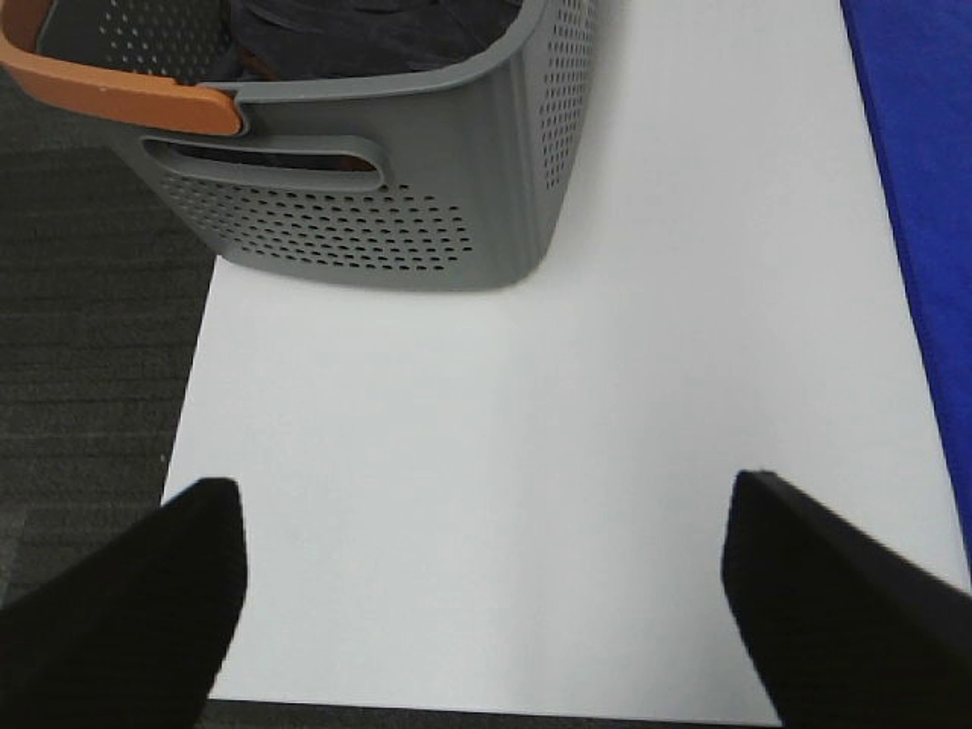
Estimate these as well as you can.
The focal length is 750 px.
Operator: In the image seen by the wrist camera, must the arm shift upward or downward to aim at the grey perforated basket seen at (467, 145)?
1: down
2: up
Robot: 2: up
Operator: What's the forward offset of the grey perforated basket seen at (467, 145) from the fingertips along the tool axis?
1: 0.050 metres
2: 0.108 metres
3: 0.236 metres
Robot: 3: 0.236 metres
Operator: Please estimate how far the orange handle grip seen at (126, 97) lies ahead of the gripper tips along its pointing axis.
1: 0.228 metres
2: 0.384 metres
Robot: 1: 0.228 metres
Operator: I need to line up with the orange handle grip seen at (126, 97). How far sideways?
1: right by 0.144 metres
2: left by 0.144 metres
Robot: 2: left by 0.144 metres
